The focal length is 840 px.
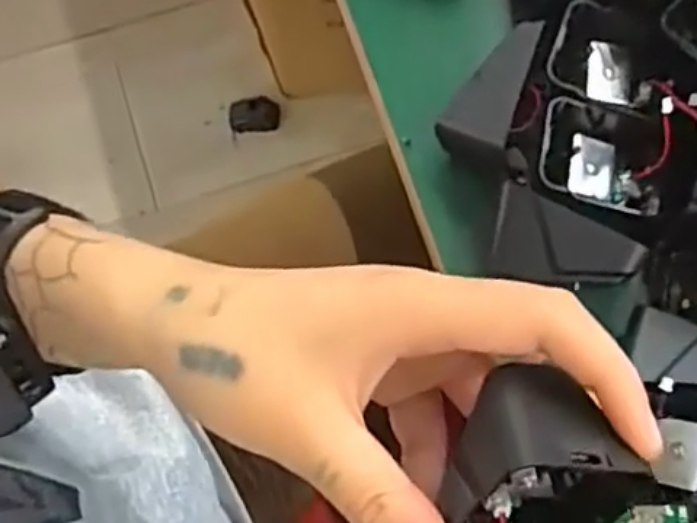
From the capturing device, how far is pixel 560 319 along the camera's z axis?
214 millimetres

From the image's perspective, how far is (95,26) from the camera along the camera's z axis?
4.301 feet

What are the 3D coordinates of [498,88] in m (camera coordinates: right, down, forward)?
(0.067, -0.074, 0.367)

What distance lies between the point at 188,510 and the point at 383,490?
0.707ft

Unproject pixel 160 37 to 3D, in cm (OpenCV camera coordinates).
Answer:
(-26.3, -32.0, 128.9)

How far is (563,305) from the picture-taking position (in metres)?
0.214

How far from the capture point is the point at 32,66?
1.324 m

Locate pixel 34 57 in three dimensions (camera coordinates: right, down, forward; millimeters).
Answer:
(-448, -292, 1320)

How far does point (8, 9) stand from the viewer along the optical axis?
4.492ft

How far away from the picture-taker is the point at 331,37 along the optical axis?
1098 millimetres

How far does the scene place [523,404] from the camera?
21.0 centimetres

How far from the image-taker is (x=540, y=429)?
0.667ft

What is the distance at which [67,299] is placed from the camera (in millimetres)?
282
